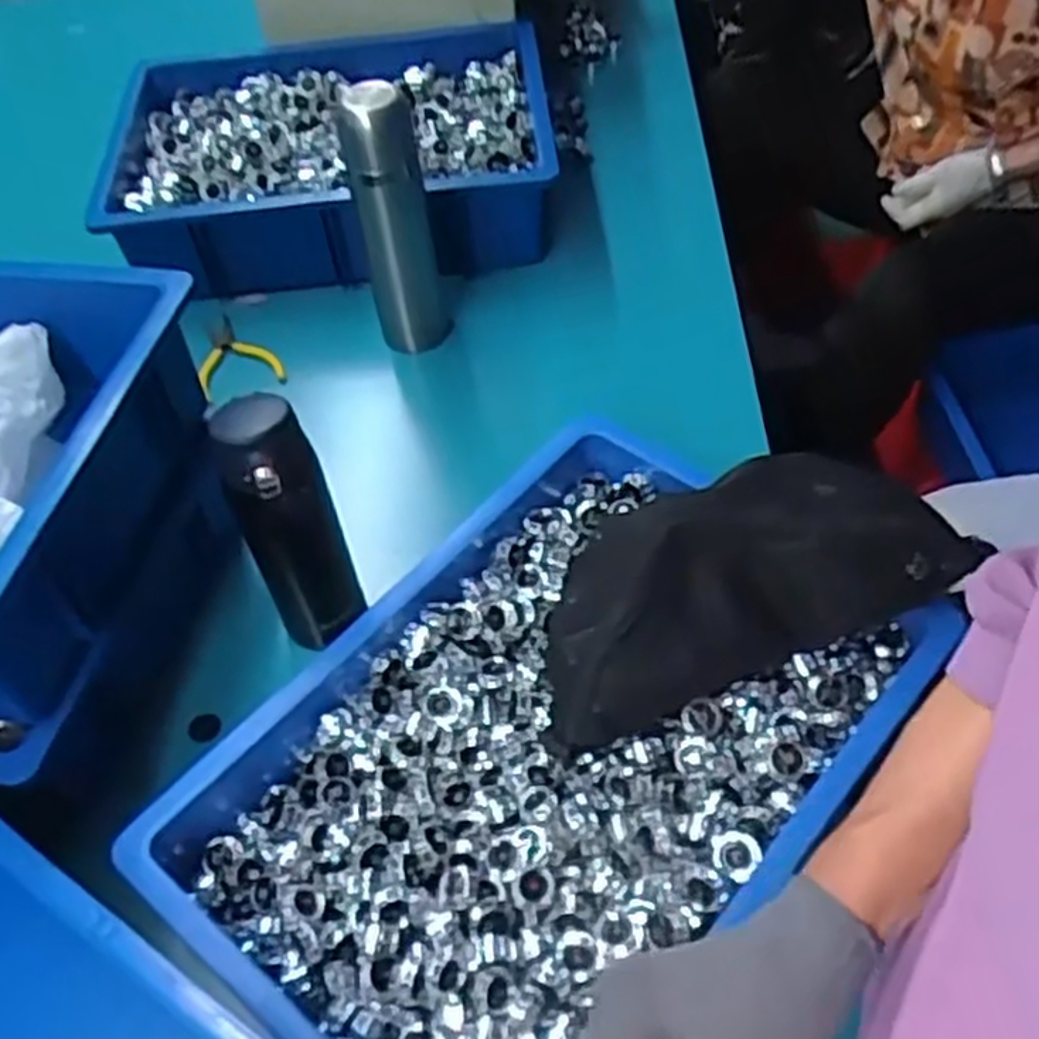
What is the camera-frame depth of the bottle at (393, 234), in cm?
89.8
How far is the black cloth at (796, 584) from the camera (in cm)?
65.8
